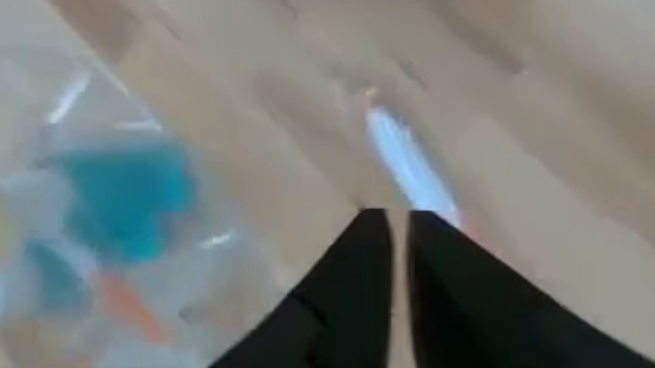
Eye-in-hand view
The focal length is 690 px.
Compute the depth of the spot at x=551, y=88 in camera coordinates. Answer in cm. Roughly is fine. 25 centimeters
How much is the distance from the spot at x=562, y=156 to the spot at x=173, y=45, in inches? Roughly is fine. 7 inches
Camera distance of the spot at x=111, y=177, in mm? 316 millimeters
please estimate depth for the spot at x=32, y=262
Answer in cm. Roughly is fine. 38 centimeters
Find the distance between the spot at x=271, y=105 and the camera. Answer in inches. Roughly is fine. 12 inches
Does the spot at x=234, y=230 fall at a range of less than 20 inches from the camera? yes
